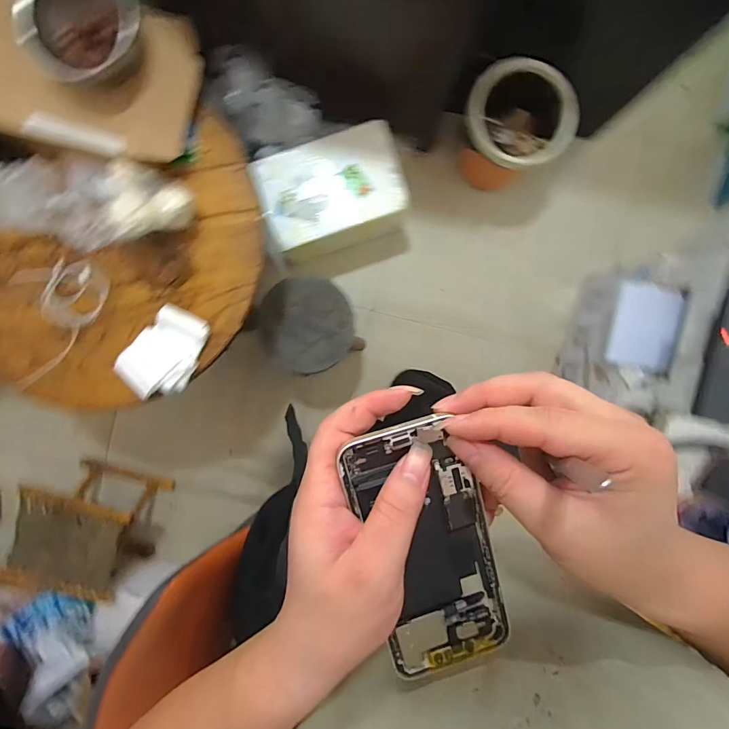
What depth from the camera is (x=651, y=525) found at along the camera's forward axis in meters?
0.175

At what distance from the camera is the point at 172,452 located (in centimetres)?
137.8

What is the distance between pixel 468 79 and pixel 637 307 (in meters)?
0.793

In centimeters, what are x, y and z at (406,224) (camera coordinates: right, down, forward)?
(14.0, -46.9, 130.7)

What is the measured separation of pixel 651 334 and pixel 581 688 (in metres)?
1.073

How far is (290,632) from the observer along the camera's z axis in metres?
0.194

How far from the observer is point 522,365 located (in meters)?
1.443

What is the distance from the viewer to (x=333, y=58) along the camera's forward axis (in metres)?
1.123

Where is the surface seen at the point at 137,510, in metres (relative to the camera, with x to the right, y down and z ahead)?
(-0.795, 0.510, 1.368)

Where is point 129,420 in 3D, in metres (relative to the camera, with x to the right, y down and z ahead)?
(-0.808, 0.192, 1.342)

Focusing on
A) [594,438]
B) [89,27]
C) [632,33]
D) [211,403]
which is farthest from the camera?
[211,403]

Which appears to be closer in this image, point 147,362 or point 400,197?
point 147,362

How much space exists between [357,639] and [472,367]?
4.502 feet

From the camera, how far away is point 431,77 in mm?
1138

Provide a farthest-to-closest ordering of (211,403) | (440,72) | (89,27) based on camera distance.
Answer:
(211,403) > (440,72) > (89,27)

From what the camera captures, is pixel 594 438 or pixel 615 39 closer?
pixel 594 438

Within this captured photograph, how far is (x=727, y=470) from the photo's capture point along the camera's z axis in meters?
0.654

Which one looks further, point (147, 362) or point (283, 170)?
point (283, 170)

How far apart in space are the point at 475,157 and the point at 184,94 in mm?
887

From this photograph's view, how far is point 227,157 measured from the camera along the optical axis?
2.776 feet

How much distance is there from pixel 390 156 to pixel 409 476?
114.2 cm

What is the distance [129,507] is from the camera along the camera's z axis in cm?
135.9

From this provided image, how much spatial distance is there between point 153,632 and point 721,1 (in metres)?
1.487
